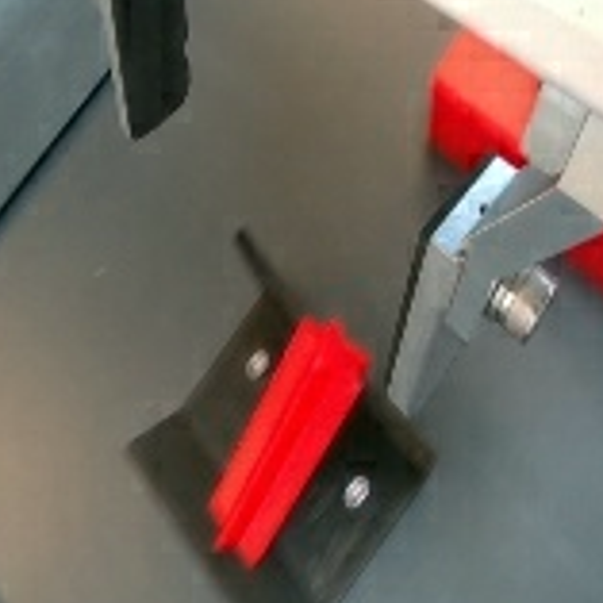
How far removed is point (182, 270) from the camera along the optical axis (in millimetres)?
369

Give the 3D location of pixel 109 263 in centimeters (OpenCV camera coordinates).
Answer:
(-12.4, -1.9, 37.8)

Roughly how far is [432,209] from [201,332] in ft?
0.475

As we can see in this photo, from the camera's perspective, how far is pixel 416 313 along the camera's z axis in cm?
12.5

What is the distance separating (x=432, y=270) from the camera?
0.118 m

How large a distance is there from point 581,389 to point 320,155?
17.4 cm

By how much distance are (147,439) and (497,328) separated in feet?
0.639

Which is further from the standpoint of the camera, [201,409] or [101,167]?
[101,167]

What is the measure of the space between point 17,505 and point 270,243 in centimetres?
19.8

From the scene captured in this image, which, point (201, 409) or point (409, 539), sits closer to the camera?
point (409, 539)

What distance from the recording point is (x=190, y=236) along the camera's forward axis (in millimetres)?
373

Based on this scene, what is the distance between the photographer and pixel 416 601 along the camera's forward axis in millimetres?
311

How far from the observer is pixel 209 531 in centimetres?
30.4

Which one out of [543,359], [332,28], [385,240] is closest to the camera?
[543,359]

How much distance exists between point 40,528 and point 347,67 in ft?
0.936

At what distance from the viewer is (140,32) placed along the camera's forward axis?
139mm

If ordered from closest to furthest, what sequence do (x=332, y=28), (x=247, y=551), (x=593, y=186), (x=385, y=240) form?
(x=593, y=186)
(x=247, y=551)
(x=385, y=240)
(x=332, y=28)

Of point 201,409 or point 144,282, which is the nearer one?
point 201,409

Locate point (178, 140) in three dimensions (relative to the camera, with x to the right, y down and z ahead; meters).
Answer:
(-0.081, -0.079, 0.389)

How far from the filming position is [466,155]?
342 millimetres

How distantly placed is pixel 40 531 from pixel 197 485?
11.1 cm

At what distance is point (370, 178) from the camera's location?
0.364 metres

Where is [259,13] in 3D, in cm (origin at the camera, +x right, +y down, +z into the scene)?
(-2.9, -14.2, 40.0)
